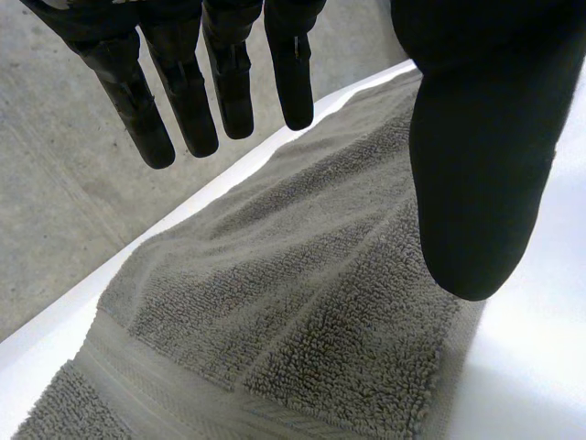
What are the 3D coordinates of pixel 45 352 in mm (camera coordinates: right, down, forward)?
(-287, 150, 411)

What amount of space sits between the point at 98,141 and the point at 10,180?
0.14 metres

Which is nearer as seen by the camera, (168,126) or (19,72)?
(19,72)

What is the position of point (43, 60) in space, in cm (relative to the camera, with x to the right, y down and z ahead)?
(-39.6, -25.6, 56.3)

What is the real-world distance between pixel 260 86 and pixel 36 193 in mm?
523

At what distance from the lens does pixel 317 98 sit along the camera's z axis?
0.99 metres

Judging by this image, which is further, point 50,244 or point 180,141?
point 180,141

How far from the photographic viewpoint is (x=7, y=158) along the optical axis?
52.5cm

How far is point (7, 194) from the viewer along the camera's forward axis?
52.2 centimetres

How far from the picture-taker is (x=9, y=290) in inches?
20.33

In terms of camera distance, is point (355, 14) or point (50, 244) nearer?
point (50, 244)

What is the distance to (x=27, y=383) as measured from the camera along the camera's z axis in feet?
1.20

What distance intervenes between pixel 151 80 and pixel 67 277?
1.260 feet

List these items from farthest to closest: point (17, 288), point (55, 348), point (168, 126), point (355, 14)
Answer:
point (355, 14) → point (168, 126) → point (17, 288) → point (55, 348)

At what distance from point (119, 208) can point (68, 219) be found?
3.18 inches

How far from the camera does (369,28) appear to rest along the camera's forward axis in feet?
3.85

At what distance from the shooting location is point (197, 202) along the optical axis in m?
0.65

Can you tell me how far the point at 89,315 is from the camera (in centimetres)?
44.2

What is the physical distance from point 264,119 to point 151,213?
0.35m

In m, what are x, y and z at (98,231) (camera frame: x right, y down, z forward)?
(-0.328, 0.014, 0.601)

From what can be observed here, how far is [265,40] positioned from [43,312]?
2.428 ft

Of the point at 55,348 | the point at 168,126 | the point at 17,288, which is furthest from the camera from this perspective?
the point at 168,126

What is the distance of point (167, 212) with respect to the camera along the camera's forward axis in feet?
2.24
